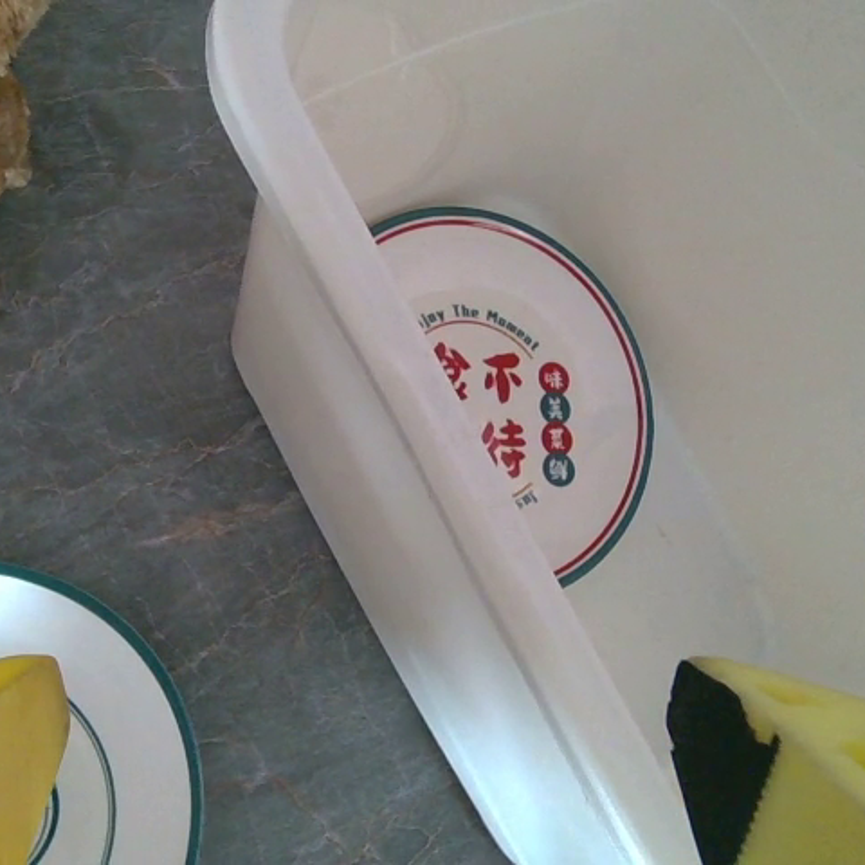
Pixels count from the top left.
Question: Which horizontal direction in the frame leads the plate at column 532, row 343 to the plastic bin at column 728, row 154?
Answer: Right

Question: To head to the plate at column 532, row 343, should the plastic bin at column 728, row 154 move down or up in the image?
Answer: Down

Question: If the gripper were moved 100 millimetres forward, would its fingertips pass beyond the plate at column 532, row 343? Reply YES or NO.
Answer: NO

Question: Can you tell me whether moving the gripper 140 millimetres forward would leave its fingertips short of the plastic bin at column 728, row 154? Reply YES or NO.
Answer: YES

